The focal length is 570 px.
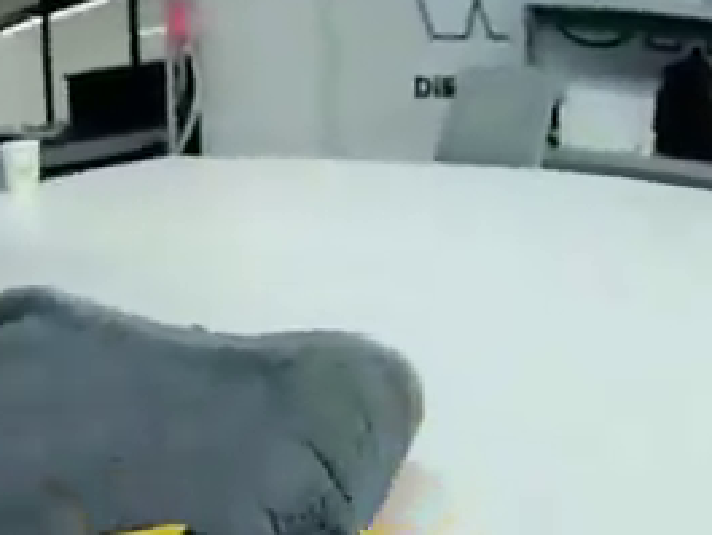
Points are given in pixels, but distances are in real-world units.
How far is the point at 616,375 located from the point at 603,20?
2.56 meters

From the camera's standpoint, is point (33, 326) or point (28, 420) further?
point (33, 326)

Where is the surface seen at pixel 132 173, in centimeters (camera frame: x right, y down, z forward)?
(-40.7, -17.6, 98.3)

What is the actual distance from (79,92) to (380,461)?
4.02 metres

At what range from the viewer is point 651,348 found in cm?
28.1

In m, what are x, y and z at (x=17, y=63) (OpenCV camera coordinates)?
(-2.843, -1.807, 4.047)

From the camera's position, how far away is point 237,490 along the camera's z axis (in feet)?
0.41

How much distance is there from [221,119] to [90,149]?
2.442 feet

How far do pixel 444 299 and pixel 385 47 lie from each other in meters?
2.58

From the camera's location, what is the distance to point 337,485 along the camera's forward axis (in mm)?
130

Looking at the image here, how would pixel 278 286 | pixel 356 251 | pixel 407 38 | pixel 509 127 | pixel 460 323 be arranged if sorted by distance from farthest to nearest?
1. pixel 407 38
2. pixel 509 127
3. pixel 356 251
4. pixel 278 286
5. pixel 460 323

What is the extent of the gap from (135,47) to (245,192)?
3533 millimetres

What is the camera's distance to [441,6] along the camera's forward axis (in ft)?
8.34

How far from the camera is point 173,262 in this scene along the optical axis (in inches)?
16.78

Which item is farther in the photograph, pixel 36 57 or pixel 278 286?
pixel 36 57

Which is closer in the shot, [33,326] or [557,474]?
[557,474]

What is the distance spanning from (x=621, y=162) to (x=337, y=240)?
171.3 cm

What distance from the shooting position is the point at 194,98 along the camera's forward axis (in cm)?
276.9

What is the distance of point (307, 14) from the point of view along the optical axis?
2543 mm

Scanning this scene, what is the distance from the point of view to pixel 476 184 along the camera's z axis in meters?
0.83

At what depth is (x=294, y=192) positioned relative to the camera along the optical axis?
736 millimetres

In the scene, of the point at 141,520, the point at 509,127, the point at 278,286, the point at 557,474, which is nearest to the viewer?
the point at 141,520

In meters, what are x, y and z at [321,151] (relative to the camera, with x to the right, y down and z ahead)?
(-0.161, -0.561, 2.731)
